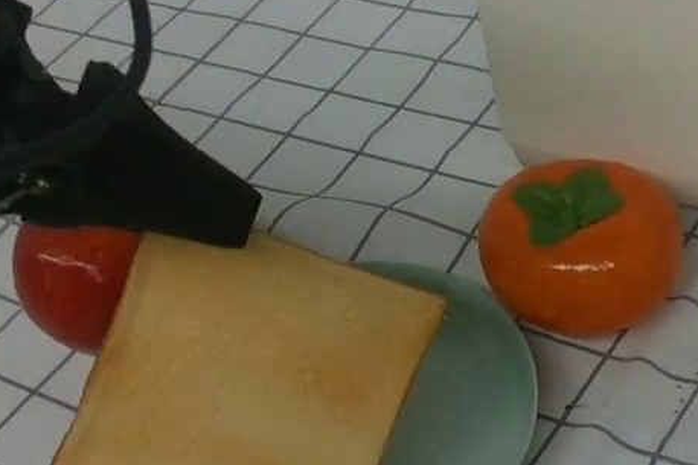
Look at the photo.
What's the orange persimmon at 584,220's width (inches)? 3.3 inches
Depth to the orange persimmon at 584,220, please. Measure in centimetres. 56.7 centimetres
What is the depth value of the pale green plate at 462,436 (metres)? 0.569 metres
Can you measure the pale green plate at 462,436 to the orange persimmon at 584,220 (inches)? 4.0 inches
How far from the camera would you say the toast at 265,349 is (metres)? 0.513 metres
